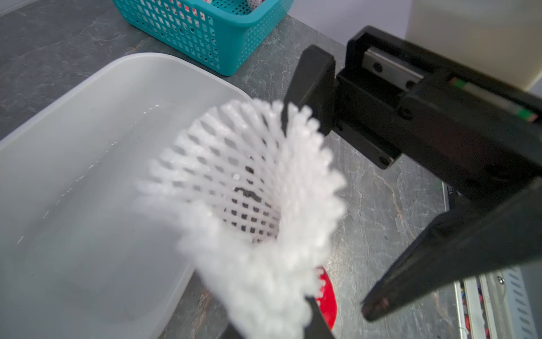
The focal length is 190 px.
Query: The surface at (204, 31) is how far from the camera in centimetres?
Result: 24.4 cm.
Query: Which is nearer to the camera, would you say: the surface at (399, 65) or the surface at (165, 67)?
Result: The surface at (399, 65).
Query: What distance is the surface at (361, 55) from the camera at in centimetres?
Result: 10.4 cm.
Query: Order the surface at (54, 173) and the surface at (376, 74) by distance to the camera: which is closest?
Result: The surface at (376, 74).
Query: distance the surface at (399, 65) and the surface at (376, 74)
Use centimetres.
Result: 1.2 cm.
Query: Depth reading at the surface at (466, 102) in centimetres?
Result: 7.2 cm.
